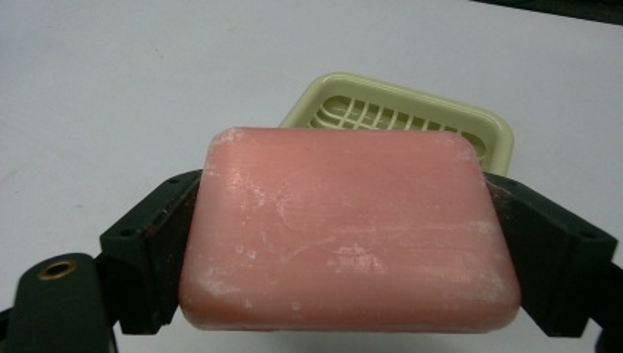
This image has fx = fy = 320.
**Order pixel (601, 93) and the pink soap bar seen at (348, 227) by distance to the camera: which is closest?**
the pink soap bar seen at (348, 227)

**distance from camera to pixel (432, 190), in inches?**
3.1 inches

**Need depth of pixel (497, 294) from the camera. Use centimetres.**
6.5 centimetres

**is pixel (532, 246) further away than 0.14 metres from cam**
no

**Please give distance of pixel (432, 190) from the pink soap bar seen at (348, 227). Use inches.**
0.9 inches

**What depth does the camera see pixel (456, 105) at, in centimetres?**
18.5 centimetres

